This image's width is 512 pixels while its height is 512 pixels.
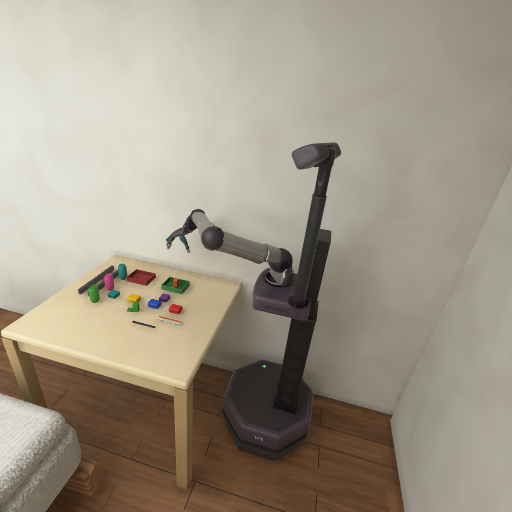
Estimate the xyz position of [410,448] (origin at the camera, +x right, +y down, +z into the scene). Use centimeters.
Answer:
(83.6, 104.2, 166.9)

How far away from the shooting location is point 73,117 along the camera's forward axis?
1706mm

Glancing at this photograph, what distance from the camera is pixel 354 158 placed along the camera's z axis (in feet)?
4.774

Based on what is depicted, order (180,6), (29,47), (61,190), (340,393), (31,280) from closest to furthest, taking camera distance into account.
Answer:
1. (180,6)
2. (29,47)
3. (61,190)
4. (340,393)
5. (31,280)

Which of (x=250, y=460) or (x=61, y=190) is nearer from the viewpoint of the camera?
(x=250, y=460)

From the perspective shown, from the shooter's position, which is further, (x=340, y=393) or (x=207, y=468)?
(x=340, y=393)

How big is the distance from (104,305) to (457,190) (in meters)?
1.798

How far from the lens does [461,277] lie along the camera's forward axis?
1500 millimetres

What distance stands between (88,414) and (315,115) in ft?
6.932

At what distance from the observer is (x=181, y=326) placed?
1.509m

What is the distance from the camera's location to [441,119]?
1309mm

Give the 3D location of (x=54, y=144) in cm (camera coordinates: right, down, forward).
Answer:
(-118.1, -65.4, 180.8)

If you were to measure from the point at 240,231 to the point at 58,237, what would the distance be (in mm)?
1314

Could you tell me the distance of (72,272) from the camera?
87.74 inches

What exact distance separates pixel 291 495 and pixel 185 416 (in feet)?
2.625

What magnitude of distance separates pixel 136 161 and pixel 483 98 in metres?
1.664

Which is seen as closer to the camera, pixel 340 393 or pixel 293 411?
pixel 293 411

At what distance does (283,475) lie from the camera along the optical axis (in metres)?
1.684

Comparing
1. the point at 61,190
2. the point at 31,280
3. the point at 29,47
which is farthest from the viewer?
the point at 31,280

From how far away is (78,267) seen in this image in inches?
86.32

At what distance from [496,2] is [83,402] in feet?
9.215

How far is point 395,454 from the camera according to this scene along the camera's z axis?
1.849m

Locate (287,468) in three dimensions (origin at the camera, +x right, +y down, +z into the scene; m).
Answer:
(0.175, 1.183, 1.718)
